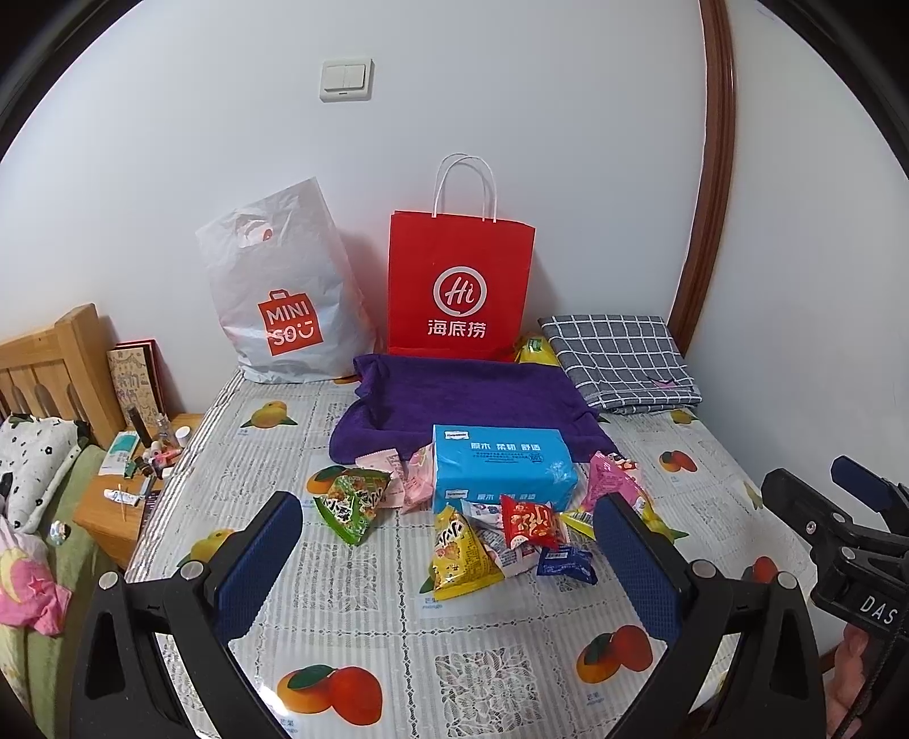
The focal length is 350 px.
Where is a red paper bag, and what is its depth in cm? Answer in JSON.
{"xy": [459, 273], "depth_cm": 51.5}
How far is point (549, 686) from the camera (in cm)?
20.1
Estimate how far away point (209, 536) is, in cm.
28.4
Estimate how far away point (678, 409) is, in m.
0.595
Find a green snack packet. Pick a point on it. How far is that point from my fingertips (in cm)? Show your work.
Where the fingertips would meet: at (446, 486), depth ≈ 13.1 cm
Green snack packet: at (355, 493), depth ≈ 31.2 cm
Ahead = object depth − fingertip depth = 31.2 − 13.1 = 18.1 cm
Right of the fingertips ≈ -8.6 cm
Down from the fingertips ≈ 5.8 cm
Total distance = √(ahead² + right² + down²) = √(18.1² + (-8.6)² + 5.8²) = 20.9 cm
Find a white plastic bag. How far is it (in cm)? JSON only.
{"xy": [288, 301], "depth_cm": 46.5}
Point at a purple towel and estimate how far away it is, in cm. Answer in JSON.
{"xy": [405, 393], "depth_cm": 54.5}
